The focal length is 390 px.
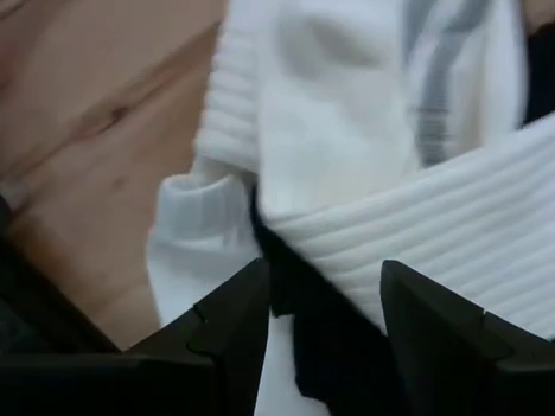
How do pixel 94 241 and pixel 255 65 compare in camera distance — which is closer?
pixel 255 65

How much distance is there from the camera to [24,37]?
153 millimetres

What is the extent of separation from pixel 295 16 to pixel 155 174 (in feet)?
0.300

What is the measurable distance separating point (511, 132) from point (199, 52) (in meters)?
0.125

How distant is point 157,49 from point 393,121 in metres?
0.100

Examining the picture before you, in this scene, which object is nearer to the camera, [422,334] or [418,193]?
[422,334]

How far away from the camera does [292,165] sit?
0.134 m

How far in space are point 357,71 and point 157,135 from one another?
9.0 centimetres

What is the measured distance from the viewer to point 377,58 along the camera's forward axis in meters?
0.134

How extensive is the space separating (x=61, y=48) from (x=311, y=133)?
0.107 metres

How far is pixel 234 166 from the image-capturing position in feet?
0.477

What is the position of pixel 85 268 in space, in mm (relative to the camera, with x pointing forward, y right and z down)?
(187, -92, 29)

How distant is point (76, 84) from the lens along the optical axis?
16.1 centimetres

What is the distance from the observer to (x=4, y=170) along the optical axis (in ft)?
0.550

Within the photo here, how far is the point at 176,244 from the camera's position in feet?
0.495

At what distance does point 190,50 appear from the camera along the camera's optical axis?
6.36 inches

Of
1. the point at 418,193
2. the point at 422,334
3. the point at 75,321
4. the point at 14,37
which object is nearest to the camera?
the point at 422,334

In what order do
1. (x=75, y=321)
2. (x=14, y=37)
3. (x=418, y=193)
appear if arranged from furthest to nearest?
(x=75, y=321)
(x=14, y=37)
(x=418, y=193)

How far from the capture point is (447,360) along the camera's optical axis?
0.217 ft

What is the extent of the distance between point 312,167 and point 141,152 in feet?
0.272

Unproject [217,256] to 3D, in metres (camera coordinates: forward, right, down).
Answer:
(0.153, -0.024, 0.019)

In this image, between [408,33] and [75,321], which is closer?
[408,33]

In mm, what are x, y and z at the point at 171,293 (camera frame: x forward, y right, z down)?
(157, -43, 35)
